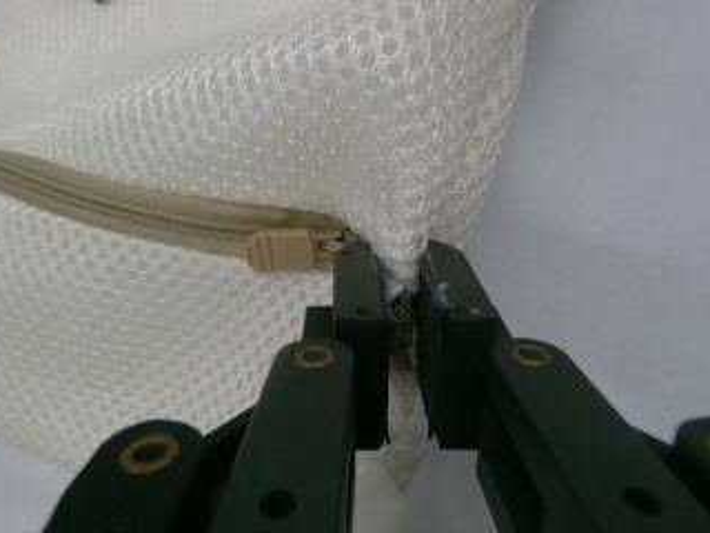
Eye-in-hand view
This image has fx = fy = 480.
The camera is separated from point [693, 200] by 4.5 in.
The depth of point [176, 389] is 5.3 in.
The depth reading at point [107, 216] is 5.4 in.
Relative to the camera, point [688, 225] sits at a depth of 4.5 in.
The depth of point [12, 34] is 7.6 in.
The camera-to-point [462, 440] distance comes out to 3.1 in.
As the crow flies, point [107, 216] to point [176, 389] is 2.0 in.
